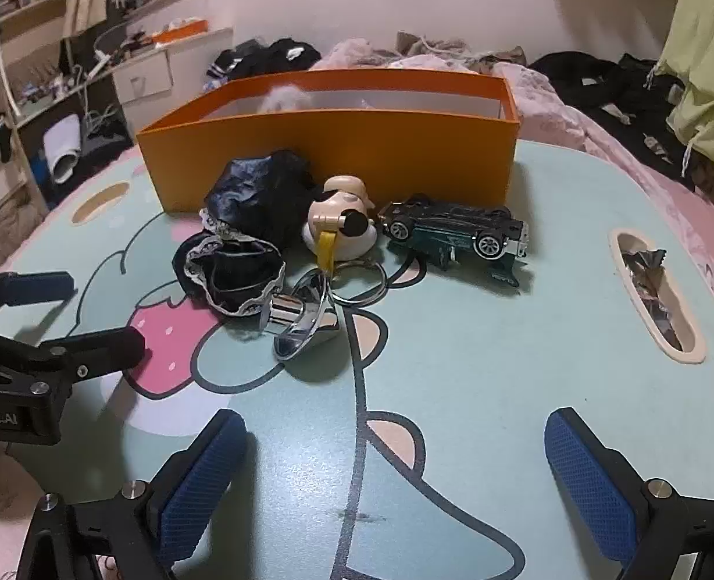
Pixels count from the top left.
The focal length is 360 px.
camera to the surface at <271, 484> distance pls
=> 10.8 centimetres
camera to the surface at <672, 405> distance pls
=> 10.6 centimetres
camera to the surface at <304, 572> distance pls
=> 8.5 centimetres
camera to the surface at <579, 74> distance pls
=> 88.1 centimetres
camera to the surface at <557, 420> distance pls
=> 9.5 centimetres
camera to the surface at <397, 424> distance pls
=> 12.3 centimetres
